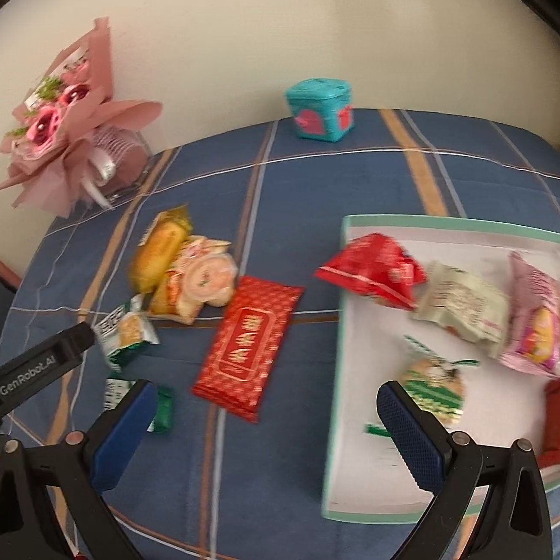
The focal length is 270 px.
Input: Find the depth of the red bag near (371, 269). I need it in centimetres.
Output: about 15.9 cm
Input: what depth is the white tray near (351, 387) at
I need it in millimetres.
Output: about 176 mm
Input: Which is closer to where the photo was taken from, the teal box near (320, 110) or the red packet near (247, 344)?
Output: the red packet
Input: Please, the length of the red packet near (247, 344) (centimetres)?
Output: about 11.6 cm
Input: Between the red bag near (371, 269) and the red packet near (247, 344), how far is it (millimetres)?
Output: about 110 mm
